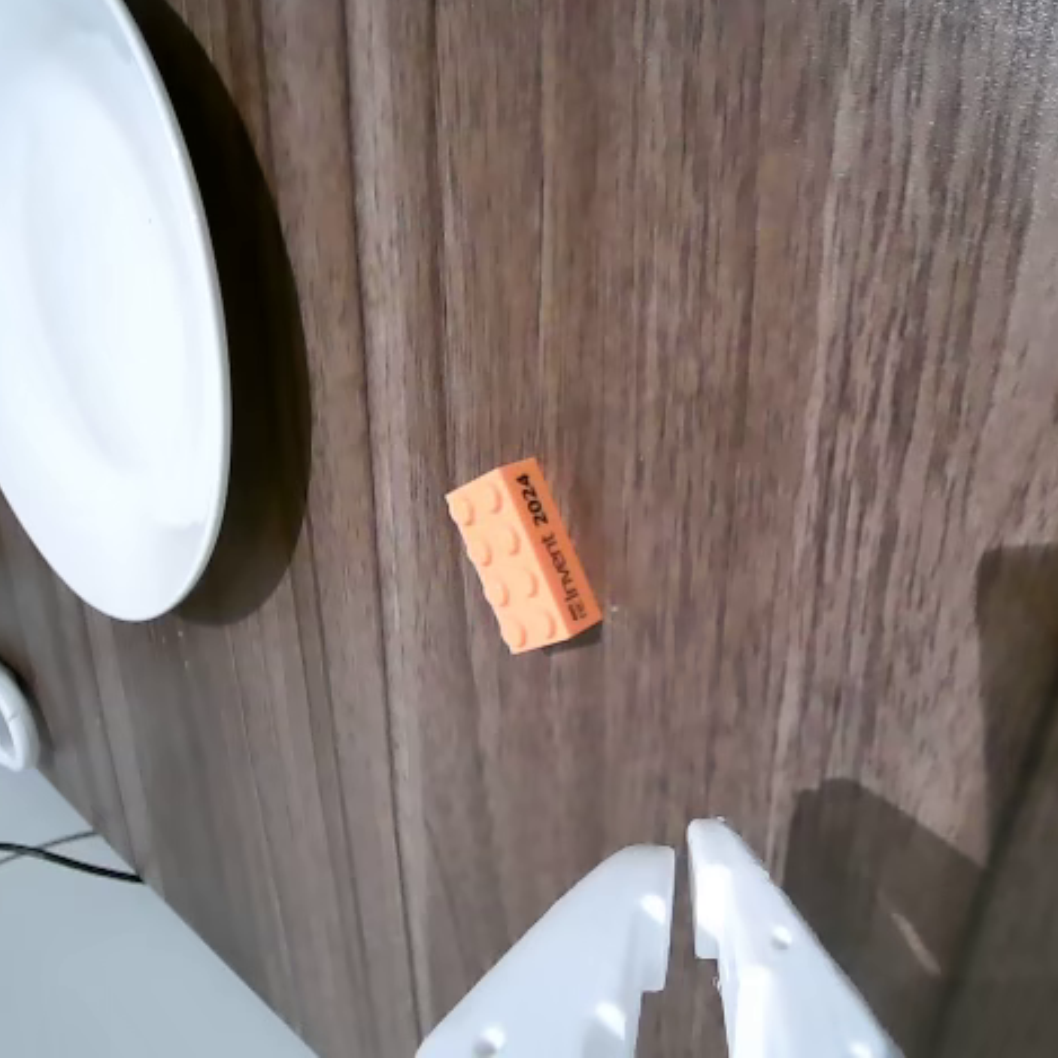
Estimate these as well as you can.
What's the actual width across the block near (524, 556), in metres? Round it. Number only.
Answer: 0.02
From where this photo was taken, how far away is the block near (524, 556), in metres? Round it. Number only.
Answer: 0.15
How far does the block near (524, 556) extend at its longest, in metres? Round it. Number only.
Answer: 0.04
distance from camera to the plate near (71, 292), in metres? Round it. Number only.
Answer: 0.25
